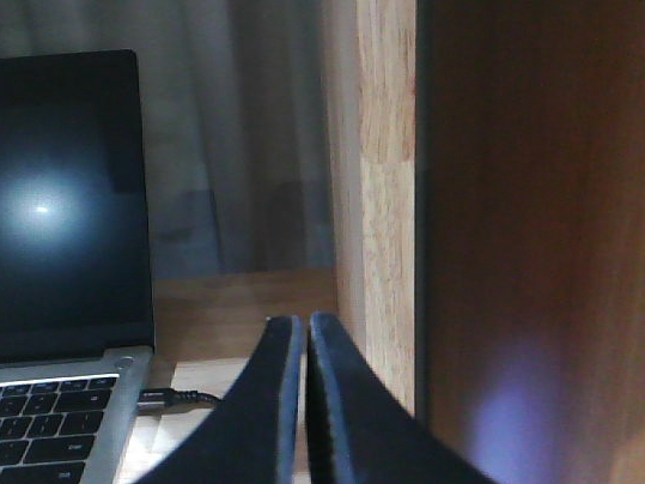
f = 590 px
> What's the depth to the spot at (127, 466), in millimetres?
349 mm
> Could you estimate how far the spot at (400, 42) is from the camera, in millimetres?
203 mm
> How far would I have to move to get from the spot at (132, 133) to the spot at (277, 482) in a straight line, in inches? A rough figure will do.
17 in
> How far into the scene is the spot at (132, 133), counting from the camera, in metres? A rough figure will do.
0.44 m
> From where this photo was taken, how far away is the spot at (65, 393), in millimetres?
393 mm
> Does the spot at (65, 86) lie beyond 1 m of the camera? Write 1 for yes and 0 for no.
0
